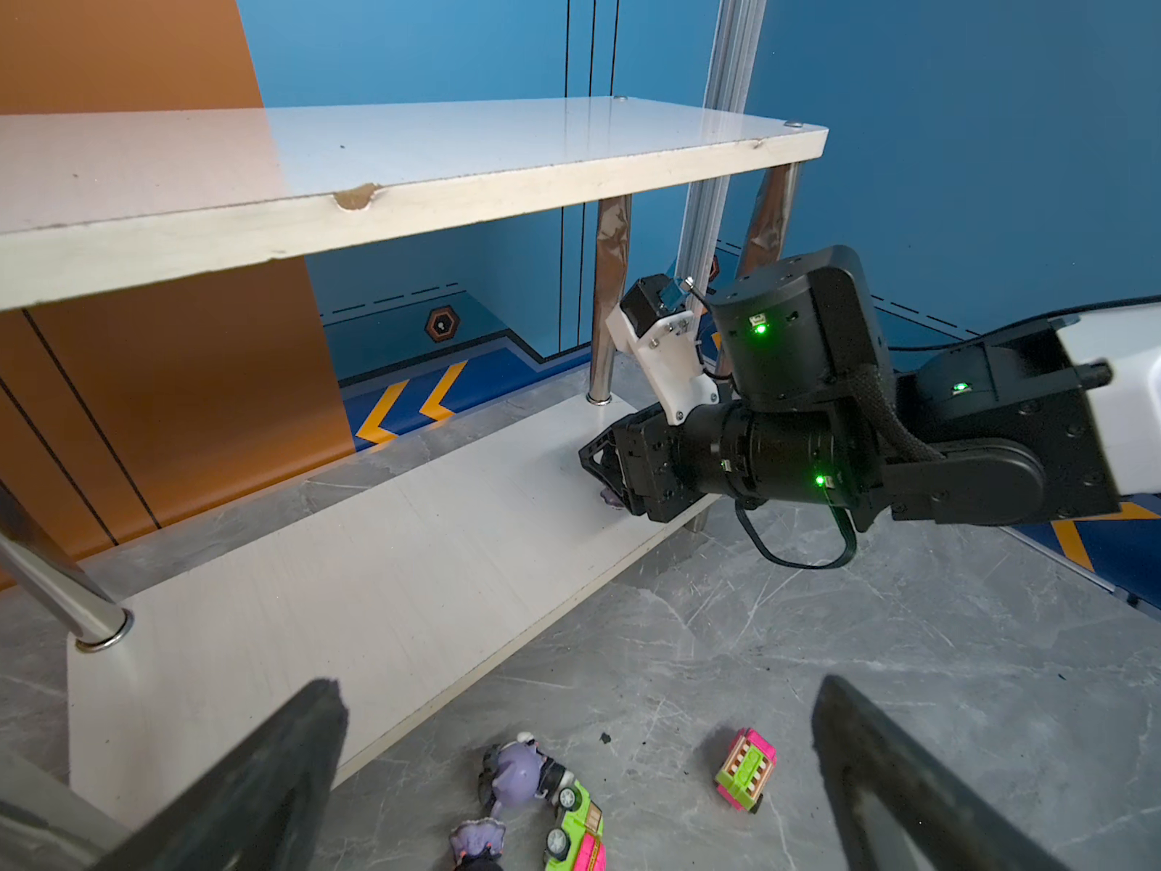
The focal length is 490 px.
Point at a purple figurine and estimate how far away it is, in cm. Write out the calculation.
Position in the image: (519, 778)
Edge pixels: (487, 811), (542, 754)
Size in the image = √((542 - 487)² + (811 - 754)²) = 79 px
Real size ≈ 5.0 cm
Depth = focal length · real size / size in the image = 490 · 5.0 / 79 = 31.0 cm
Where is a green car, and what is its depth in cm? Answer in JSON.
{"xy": [572, 842], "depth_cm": 29.5}
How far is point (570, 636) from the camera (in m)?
0.421
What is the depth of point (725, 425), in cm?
29.8
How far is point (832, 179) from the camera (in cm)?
64.9
